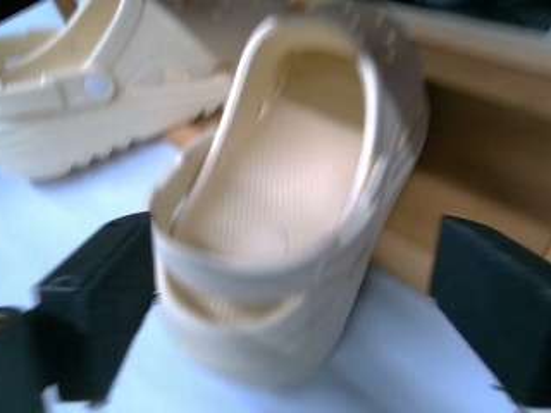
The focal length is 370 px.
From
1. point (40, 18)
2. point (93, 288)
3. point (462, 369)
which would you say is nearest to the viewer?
point (93, 288)

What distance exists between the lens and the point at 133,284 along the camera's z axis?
0.079 m

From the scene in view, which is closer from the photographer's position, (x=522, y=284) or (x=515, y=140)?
(x=522, y=284)

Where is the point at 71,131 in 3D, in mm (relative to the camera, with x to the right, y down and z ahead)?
(-149, -55, 264)

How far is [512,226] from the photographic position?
8.44 inches

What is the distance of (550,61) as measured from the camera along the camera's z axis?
0.956 ft

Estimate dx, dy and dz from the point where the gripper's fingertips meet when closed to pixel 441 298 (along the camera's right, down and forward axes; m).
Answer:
(0.038, 0.014, -0.020)

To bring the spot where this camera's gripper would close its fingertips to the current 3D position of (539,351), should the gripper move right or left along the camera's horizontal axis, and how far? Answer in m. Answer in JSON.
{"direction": "right", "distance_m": 0.043}

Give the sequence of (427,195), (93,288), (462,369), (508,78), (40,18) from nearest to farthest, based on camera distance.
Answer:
1. (93,288)
2. (462,369)
3. (427,195)
4. (508,78)
5. (40,18)

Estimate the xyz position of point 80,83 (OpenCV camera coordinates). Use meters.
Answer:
(-0.133, -0.084, 0.246)

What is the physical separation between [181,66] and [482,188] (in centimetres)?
21.6

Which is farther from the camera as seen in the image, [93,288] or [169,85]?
[169,85]

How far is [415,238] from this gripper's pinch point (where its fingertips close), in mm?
130

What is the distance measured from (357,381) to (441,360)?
41 millimetres

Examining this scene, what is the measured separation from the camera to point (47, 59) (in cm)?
27.0

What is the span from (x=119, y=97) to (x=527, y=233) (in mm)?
272

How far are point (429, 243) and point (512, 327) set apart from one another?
14.8 centimetres

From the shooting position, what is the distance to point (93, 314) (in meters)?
0.063

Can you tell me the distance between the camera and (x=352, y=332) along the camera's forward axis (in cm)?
19.4

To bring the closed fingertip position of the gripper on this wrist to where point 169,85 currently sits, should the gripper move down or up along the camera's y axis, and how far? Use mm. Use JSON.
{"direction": "up", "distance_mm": 98}

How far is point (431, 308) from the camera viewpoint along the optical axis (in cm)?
19.7

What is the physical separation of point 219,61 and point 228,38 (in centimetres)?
1.7

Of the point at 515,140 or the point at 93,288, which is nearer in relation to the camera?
the point at 93,288

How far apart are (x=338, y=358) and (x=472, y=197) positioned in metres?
0.126

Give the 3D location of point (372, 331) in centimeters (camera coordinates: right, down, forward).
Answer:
(4.9, 6.4, 19.3)

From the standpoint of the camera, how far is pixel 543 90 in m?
0.275

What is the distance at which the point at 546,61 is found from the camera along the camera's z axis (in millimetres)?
292
